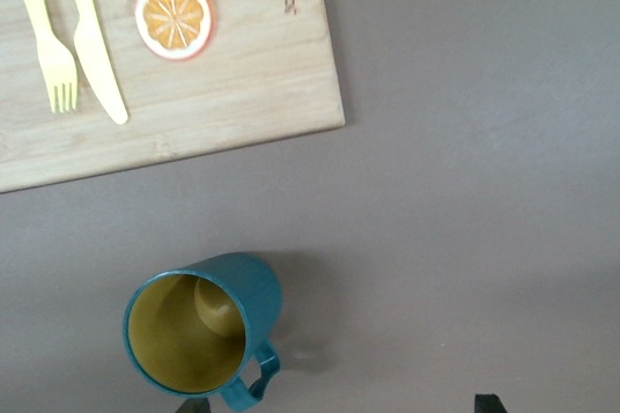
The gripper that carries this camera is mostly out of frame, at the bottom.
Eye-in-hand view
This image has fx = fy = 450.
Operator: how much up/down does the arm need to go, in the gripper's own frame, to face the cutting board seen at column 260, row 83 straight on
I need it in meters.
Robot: Up: 0.157 meters.
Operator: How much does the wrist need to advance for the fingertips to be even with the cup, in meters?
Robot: 0.198 meters.
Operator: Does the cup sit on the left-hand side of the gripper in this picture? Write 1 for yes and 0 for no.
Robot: 1
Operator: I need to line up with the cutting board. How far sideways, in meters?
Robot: Left: 0.071 meters.
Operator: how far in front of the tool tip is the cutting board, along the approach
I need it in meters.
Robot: 0.190 meters.
